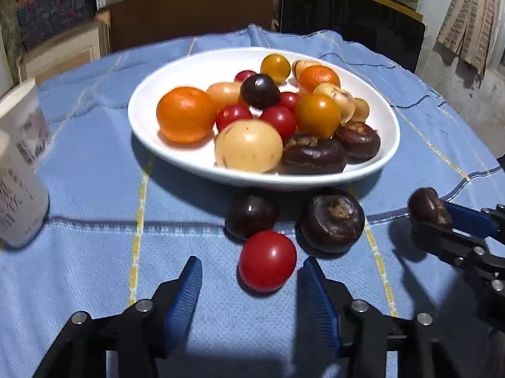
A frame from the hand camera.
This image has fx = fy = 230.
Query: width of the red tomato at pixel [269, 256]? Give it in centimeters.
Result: 3 centimeters.
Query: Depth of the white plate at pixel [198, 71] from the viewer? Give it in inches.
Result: 9 inches.
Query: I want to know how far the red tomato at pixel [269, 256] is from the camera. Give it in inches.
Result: 4 inches.
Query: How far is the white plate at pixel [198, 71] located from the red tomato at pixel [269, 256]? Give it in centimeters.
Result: 24 centimeters.
